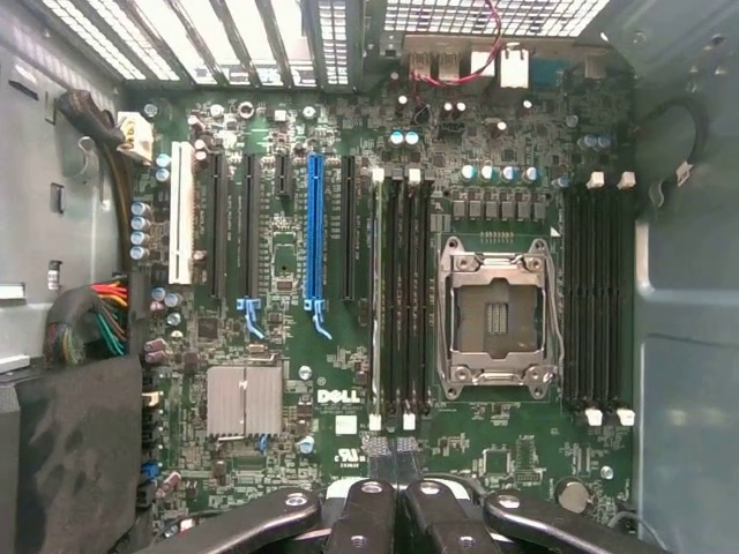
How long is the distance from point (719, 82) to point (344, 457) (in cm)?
29.4

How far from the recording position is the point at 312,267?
0.919 ft

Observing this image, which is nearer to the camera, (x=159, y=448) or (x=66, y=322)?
(x=66, y=322)

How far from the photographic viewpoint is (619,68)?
0.956 feet

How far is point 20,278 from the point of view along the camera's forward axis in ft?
0.661

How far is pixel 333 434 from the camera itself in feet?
0.945

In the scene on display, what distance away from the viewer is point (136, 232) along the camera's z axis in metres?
0.278

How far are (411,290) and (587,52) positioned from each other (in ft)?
0.589

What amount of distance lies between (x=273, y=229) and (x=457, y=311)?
12.8cm

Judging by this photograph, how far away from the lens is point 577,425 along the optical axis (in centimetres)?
27.7

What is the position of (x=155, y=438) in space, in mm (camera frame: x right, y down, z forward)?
(-133, 97, 281)

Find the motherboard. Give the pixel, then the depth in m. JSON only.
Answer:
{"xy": [519, 453], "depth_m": 0.292}

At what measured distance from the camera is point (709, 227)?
239 mm

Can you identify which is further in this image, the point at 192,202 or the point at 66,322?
the point at 192,202

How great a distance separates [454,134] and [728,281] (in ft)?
0.560

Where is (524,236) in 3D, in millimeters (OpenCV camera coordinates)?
(101, -30, 294)

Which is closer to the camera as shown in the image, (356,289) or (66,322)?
(66,322)

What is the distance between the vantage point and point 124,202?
280 mm
